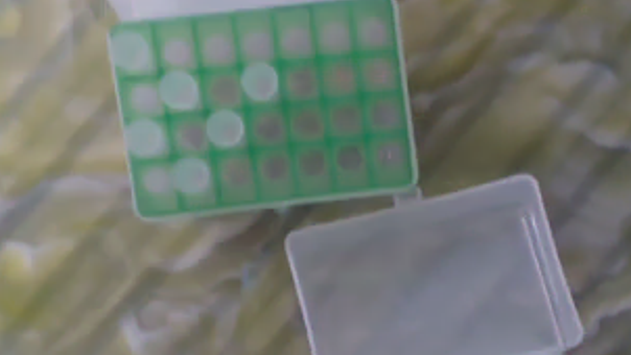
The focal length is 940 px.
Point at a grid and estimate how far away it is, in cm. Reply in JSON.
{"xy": [262, 92], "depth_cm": 39.6}
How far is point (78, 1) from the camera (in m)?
0.526
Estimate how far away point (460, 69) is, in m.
0.545
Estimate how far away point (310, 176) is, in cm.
41.2
